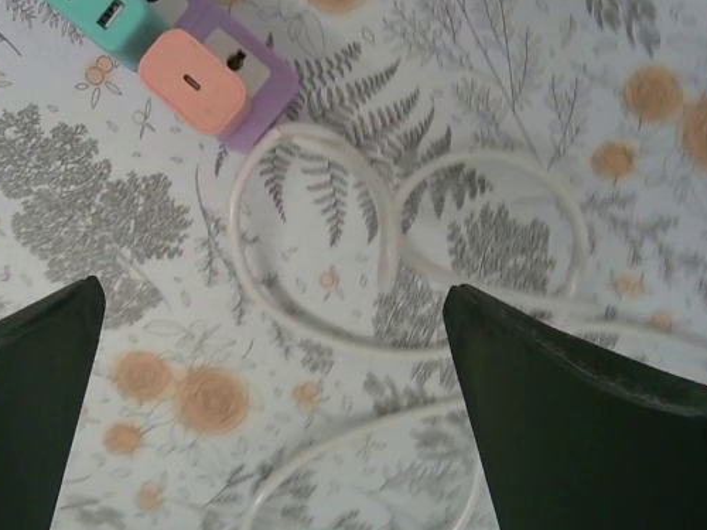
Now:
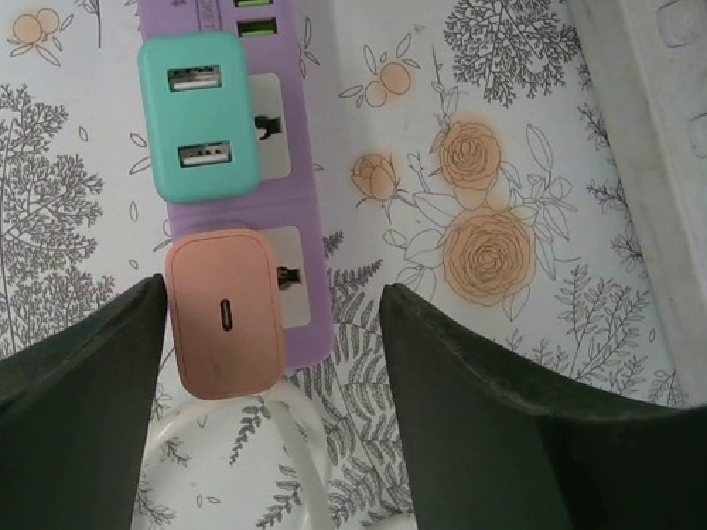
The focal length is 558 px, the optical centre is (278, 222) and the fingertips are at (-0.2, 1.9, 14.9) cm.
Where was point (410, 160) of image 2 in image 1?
out of view
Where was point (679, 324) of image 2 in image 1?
out of view
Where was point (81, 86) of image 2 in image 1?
[30, 84]
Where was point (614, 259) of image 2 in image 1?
out of view
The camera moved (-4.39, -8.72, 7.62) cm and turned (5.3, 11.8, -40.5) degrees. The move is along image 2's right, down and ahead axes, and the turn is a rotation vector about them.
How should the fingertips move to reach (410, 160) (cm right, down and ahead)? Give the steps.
In image 1: out of view, so can't triangulate
Depth by eye ~ 21.8 cm
Right of the camera = (x - centre x) * depth / focal length = (410 - 278) * 21.8 / 558 = 5.2 cm
Down from the camera = (y - centre y) * depth / focal length = (160 - 222) * 21.8 / 558 = -2.4 cm
Offset = (right, down, depth) - fingertips = (5.2, -2.4, 21.8) - (-0.2, 1.9, 14.9) = (5.4, -4.3, 6.9) cm
Would closing now pinch that exact spot? no
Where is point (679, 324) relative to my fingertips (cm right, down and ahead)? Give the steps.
In image 1: out of view, so can't triangulate
Depth by eye ~ 22.4 cm
Right of the camera ~ 16.3 cm
Down from the camera ~ 4.1 cm
Offset = (right, down, depth) - fingertips = (16.3, 4.1, 22.4) - (-0.2, 1.9, 14.9) = (16.5, 2.2, 7.5) cm
Would closing now pinch that exact spot? no
